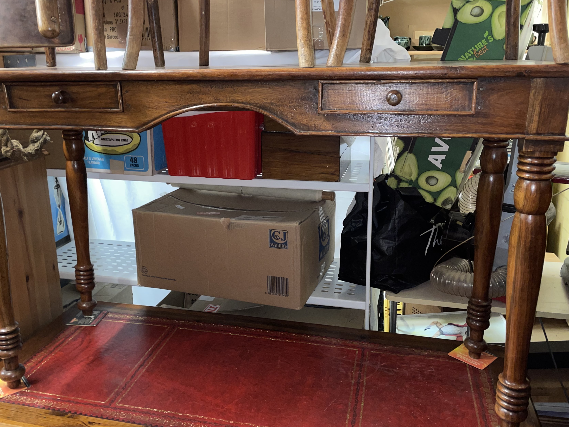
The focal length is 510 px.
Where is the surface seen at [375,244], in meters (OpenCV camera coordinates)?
(0.30, 0.10, 1.68)

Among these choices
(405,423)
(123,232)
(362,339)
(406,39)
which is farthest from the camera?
(406,39)

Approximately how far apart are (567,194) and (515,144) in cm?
76

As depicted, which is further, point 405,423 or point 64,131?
point 64,131

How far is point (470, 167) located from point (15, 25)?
4.79 ft

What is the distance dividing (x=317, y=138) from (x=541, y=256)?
81cm

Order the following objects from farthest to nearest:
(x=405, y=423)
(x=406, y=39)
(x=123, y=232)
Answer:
(x=406, y=39), (x=123, y=232), (x=405, y=423)

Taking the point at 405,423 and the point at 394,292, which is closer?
the point at 405,423

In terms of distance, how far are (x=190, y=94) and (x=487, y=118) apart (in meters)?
0.57

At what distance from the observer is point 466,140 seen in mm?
1767

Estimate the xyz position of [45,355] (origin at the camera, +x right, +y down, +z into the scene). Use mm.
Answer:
(-696, 415, 1464)

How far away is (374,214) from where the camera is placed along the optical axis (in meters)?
1.67

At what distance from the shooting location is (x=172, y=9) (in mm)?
1625

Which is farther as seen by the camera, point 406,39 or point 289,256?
point 406,39

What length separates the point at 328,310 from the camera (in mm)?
2034

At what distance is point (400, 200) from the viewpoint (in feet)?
5.43

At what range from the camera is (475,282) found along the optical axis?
1397mm

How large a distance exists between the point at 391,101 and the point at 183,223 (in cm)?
96

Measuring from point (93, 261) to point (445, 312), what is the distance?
1.50 metres

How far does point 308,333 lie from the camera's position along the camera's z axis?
1560 millimetres

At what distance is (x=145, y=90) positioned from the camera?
3.43 ft

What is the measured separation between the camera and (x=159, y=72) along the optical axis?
101cm

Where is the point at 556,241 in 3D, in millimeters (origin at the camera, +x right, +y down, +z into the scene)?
(1370, 141, 2617)
